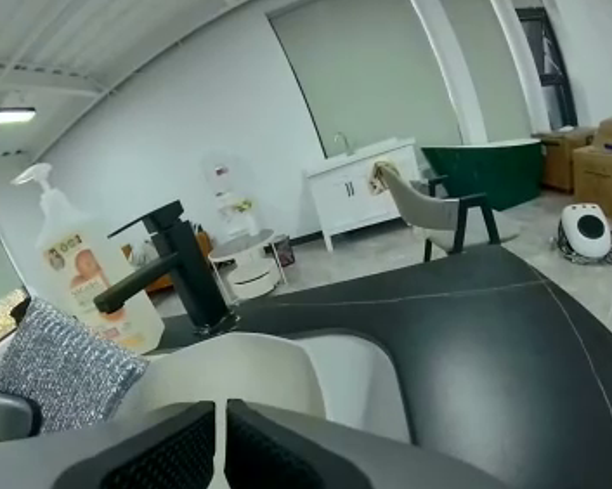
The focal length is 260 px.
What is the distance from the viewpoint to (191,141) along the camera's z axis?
2644 mm

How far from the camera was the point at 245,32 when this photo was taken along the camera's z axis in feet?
7.787

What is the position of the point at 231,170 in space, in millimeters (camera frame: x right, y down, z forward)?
(-774, -816, 2741)

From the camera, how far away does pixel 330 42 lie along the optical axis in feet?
8.081

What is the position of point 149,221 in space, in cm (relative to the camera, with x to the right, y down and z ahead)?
(-18.4, -3.2, 27.8)

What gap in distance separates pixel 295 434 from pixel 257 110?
295.5 centimetres

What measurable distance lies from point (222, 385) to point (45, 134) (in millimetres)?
4467

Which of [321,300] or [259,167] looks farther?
[259,167]

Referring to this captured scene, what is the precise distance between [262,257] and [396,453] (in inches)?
99.88

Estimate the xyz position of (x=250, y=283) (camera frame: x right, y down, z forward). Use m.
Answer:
(-0.436, 0.313, 2.063)

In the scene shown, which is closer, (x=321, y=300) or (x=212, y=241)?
(x=321, y=300)

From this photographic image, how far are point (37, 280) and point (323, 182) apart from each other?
3978mm

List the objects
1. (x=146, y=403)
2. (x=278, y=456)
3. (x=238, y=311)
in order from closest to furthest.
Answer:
(x=278, y=456)
(x=146, y=403)
(x=238, y=311)

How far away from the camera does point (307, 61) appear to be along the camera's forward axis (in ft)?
8.259

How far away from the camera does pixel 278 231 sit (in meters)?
2.925

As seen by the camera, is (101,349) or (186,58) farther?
(186,58)

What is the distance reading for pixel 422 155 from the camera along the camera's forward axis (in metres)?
2.642

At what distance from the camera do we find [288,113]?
8.597 ft

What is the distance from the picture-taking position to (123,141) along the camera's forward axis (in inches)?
102.33

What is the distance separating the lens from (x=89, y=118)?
2.493m

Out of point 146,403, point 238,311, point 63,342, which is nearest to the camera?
point 63,342

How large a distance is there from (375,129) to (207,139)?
175.7 cm

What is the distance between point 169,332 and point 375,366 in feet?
0.975
